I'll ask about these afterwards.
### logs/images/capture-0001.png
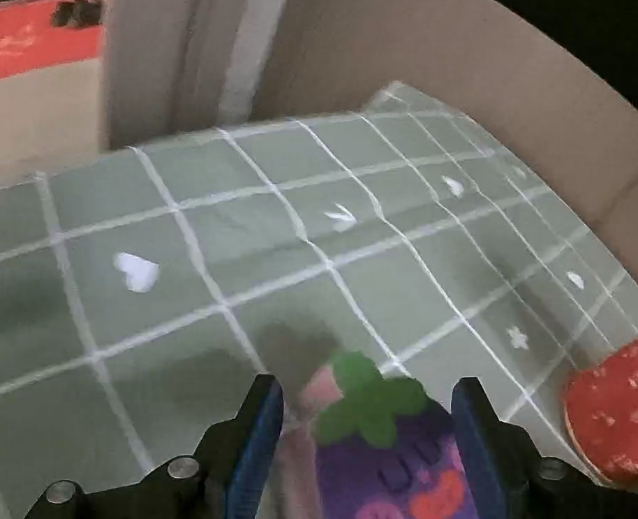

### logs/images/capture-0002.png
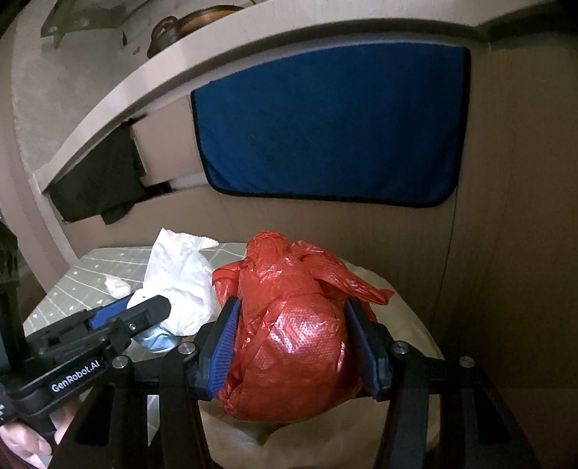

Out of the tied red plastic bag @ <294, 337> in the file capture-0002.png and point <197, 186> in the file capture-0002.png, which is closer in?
tied red plastic bag @ <294, 337> in the file capture-0002.png
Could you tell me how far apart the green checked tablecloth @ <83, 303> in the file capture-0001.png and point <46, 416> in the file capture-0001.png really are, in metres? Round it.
0.04
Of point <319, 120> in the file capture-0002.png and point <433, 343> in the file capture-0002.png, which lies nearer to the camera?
point <433, 343> in the file capture-0002.png
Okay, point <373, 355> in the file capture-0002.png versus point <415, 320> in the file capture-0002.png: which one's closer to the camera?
point <373, 355> in the file capture-0002.png
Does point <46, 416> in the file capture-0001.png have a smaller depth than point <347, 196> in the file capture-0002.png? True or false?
true
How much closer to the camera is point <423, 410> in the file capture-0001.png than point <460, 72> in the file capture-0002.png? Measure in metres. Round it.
0.06
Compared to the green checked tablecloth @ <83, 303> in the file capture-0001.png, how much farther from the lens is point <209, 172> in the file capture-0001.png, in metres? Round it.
0.06
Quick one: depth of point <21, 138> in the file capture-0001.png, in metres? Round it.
0.91
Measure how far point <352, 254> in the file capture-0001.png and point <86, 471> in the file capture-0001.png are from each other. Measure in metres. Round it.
0.13
